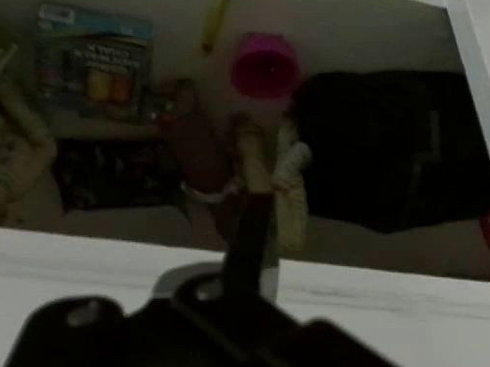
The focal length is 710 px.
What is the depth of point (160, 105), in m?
0.639
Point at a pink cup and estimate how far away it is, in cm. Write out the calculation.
Location: (265, 71)
Opposite edges: (230, 66), (298, 66)
Size in the image = 298 - 230 = 68 px
Actual size ≈ 5.9 cm
Depth = focal length × actual size / size in the image = 710 × 5.9 / 68 = 61.6 cm
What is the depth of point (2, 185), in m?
0.622
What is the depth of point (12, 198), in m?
0.631
